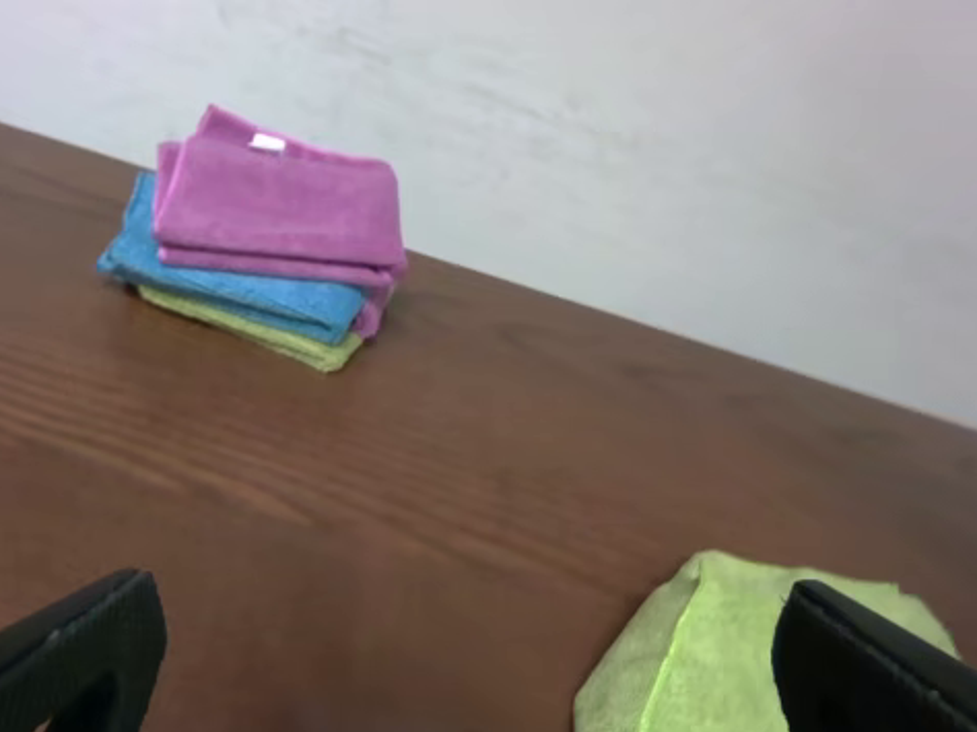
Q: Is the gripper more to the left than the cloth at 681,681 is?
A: Yes
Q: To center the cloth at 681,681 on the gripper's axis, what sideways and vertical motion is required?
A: Right by 9.1 centimetres / down by 16.5 centimetres
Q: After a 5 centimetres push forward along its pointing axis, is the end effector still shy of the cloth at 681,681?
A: Yes
